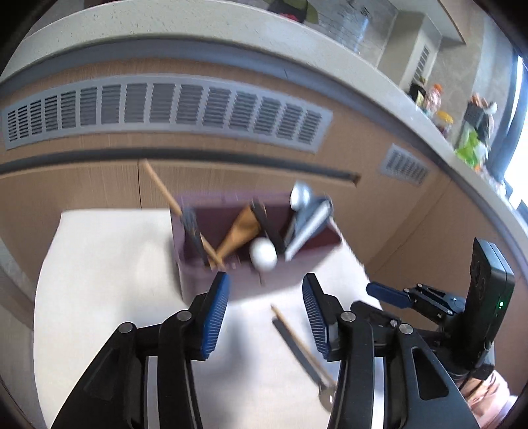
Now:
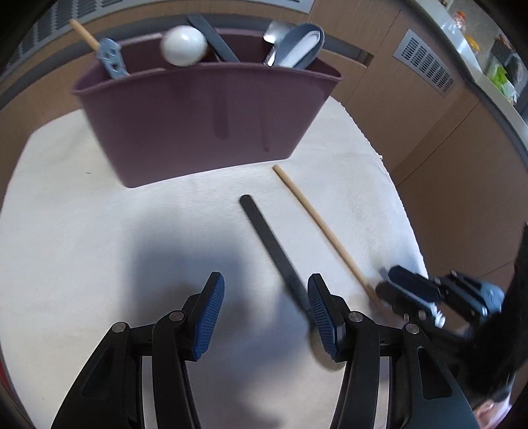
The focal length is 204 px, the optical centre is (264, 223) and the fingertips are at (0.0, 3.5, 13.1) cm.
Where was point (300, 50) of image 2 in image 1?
[315, 219]
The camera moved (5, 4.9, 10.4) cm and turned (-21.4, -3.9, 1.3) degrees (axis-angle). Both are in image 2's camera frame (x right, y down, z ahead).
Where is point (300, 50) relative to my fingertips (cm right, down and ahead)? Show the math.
Match in image 1: (315, 219)
Lens distortion: too large to triangulate
Depth by eye ≈ 12.0 cm
Right of the camera ≈ 2.9 cm
Down from the camera ≈ -14.1 cm
Offset = (right, down, depth) − fingertips = (2.9, -14.1, 12.0) − (0.0, 3.5, 13.1) = (2.9, -17.6, -1.1) cm
Would closing now pinch that exact spot? no
